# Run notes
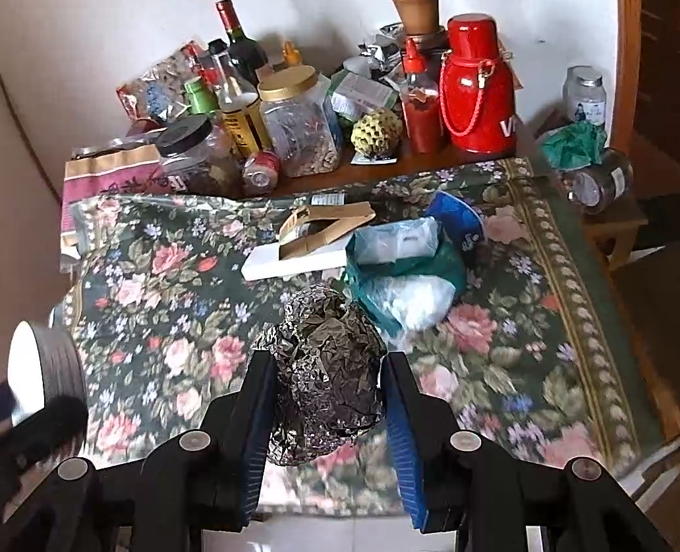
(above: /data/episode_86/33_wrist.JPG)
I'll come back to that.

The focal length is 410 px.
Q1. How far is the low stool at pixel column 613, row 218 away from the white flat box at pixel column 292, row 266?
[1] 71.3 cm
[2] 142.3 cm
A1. 1

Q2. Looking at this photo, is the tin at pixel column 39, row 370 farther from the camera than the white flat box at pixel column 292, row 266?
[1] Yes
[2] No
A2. 2

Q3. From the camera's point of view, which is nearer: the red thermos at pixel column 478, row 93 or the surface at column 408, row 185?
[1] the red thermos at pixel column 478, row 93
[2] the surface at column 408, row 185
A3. 1

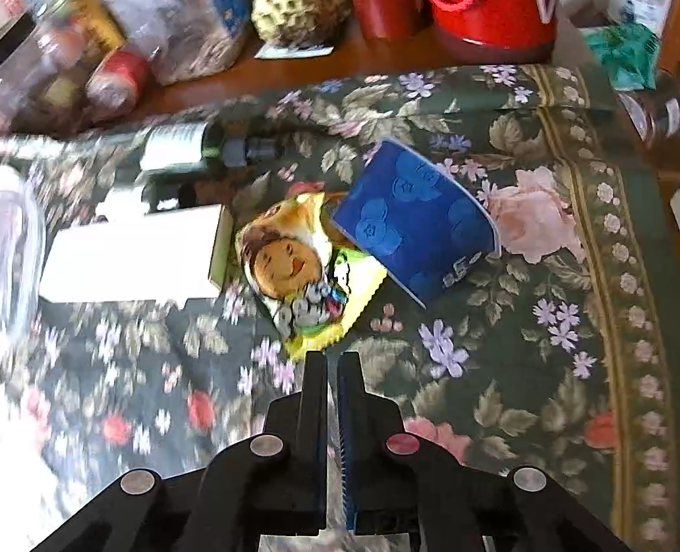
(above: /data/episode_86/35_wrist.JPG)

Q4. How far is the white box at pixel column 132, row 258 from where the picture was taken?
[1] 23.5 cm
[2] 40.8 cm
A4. 1

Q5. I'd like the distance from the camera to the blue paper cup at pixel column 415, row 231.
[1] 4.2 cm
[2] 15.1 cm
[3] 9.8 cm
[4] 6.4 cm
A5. 2

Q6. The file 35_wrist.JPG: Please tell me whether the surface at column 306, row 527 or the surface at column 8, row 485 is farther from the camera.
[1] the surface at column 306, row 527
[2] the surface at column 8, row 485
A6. 2

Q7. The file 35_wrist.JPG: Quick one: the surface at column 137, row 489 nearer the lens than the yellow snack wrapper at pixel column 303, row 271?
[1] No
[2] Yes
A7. 2

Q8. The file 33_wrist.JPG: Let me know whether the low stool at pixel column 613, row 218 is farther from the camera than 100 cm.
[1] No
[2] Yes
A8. 1

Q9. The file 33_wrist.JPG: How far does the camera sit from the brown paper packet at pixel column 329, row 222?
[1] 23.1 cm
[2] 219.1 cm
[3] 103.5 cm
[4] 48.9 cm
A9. 4

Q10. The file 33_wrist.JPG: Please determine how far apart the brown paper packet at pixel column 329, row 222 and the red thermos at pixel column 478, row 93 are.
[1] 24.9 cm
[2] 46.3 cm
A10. 1

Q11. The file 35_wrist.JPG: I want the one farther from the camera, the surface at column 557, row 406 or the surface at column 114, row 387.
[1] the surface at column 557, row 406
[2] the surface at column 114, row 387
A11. 2

